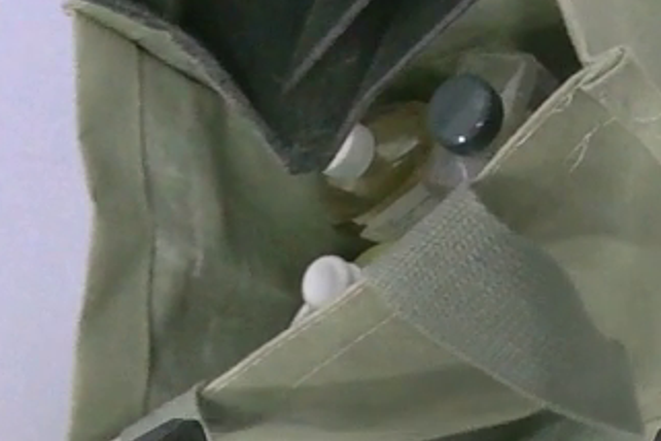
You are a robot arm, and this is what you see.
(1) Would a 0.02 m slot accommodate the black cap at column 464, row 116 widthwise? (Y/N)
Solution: N
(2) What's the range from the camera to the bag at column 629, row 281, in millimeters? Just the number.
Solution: 306
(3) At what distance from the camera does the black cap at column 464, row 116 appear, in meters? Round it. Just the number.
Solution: 0.37
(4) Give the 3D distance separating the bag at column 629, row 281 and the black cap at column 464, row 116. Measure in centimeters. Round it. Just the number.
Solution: 12
